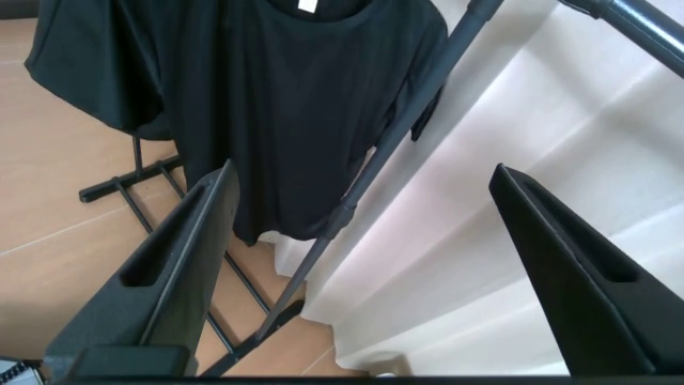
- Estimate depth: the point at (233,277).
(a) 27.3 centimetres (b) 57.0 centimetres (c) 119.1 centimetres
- (c) 119.1 centimetres
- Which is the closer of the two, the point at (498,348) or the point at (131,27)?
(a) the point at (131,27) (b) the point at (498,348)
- (a) the point at (131,27)
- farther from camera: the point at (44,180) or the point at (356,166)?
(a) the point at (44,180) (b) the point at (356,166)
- (a) the point at (44,180)
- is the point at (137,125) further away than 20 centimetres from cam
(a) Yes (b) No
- (a) Yes
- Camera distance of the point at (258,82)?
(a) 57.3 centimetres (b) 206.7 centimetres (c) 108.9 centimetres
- (a) 57.3 centimetres
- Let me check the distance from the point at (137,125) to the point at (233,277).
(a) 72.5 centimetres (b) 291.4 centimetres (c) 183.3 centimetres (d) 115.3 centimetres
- (a) 72.5 centimetres
